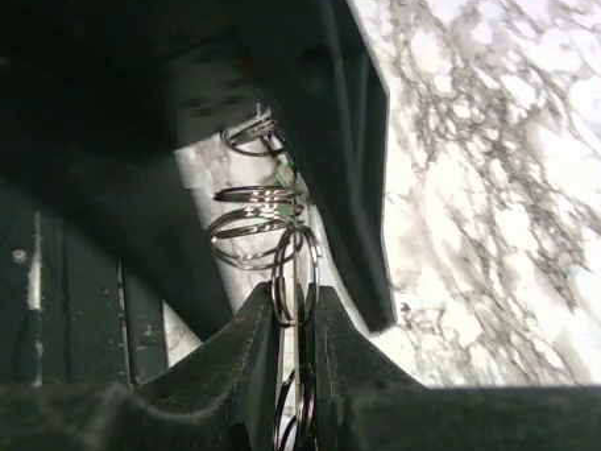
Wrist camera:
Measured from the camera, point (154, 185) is 6.5 in away.
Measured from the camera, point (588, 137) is 24.1 in away.
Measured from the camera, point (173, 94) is 6.0 in away.
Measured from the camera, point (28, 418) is 1.3 in away.
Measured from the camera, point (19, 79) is 4.8 in away.
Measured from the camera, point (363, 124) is 5.3 in away.
